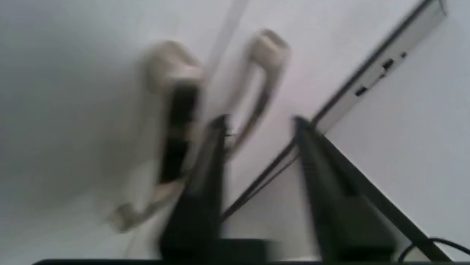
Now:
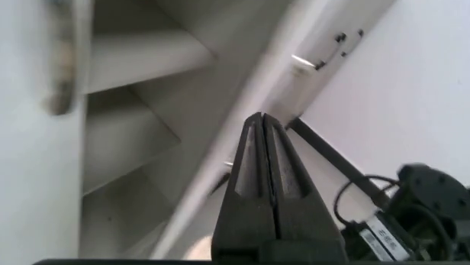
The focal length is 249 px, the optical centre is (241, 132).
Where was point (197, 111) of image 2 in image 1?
hidden
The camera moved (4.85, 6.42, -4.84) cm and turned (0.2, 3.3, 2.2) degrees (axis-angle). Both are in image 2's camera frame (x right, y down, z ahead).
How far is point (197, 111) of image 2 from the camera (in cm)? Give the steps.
Same point in image 1: hidden, so can't triangulate
Depth by eye ~ 30.3 cm
